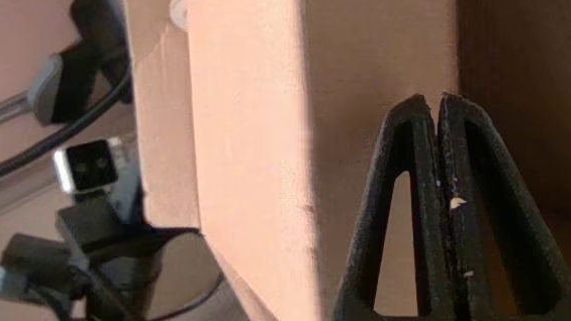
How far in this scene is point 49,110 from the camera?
139.5 centimetres

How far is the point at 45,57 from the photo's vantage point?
1.461 metres

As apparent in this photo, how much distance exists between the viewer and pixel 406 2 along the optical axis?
7.35 inches

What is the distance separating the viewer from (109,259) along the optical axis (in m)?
0.534

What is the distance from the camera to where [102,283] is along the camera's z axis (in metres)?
0.537

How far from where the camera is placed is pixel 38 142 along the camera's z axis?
133.1 centimetres

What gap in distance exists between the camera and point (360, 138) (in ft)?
0.607

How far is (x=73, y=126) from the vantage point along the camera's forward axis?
4.466ft
